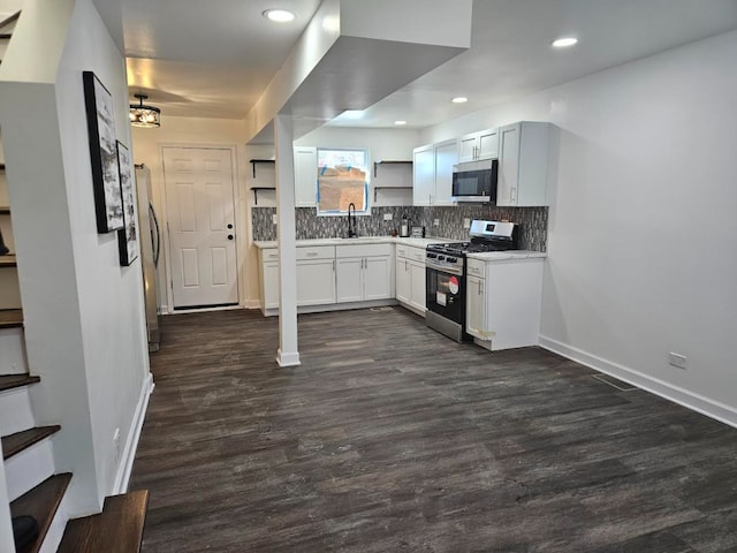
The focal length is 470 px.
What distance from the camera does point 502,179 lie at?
4.54 metres

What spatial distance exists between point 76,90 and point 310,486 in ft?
6.89

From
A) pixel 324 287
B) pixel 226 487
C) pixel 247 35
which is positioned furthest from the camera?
pixel 324 287

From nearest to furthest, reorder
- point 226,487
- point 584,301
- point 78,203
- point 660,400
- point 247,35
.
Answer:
point 78,203
point 226,487
point 247,35
point 660,400
point 584,301

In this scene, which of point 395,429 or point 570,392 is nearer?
point 395,429

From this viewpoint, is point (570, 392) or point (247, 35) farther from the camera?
point (570, 392)

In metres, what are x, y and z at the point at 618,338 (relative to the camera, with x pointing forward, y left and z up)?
(3.83, -2.04, -0.50)

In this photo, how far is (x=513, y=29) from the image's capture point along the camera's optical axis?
279 cm

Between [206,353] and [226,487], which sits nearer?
[226,487]

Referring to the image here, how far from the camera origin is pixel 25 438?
1.69m

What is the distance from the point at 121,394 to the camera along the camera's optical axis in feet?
8.23

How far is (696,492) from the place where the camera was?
7.61 feet

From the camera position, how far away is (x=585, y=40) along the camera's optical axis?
3043 mm

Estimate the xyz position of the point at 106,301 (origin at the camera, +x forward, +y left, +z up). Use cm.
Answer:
(225, 126, -12)

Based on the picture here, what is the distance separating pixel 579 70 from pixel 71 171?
3698 mm

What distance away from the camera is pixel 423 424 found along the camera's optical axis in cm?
305

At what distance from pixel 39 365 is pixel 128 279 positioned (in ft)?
4.22

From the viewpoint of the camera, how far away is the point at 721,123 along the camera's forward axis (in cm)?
299

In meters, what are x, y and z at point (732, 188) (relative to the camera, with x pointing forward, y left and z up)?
(2.95, -2.29, 0.55)

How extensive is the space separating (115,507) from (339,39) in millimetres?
2206

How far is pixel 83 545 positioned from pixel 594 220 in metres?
4.00

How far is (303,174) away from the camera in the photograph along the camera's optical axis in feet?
20.7

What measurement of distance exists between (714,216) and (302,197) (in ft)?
15.0
